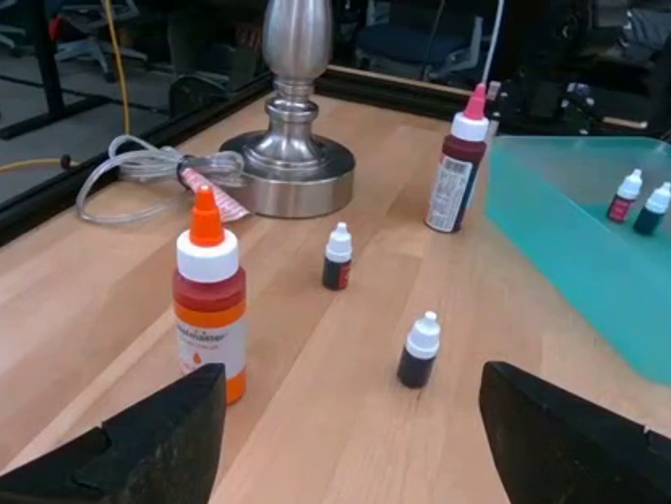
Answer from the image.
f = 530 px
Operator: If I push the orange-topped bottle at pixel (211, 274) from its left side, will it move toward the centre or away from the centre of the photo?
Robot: toward the centre
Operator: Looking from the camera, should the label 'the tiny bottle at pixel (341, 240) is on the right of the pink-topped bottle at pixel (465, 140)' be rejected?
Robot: yes
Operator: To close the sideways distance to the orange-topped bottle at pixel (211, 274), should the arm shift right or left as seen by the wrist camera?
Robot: left
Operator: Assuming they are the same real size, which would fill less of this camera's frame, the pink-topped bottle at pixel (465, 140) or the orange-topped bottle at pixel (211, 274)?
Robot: the pink-topped bottle
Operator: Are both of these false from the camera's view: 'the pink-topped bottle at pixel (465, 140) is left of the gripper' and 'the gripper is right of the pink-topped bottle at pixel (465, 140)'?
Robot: yes
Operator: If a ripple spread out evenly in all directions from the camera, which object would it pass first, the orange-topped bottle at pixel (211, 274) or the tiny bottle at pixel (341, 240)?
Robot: the orange-topped bottle
